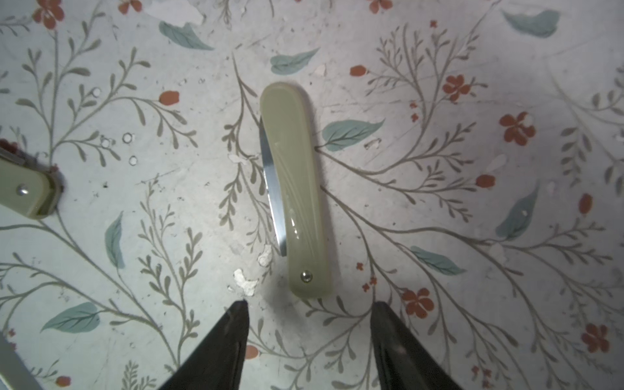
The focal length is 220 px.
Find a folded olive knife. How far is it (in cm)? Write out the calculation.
Pixel: (295, 188)
Opposite edges: (268, 194), (320, 187)
Size in the image = sqrt((320 - 268)^2 + (194 - 187)^2) = 52 px
Real size: about 2.7 cm
Distance from the camera = focal length * real size / size in the image = 220 * 2.7 / 52 = 11.4 cm
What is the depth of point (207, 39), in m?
0.12
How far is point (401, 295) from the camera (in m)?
0.12
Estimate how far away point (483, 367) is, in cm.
11.3
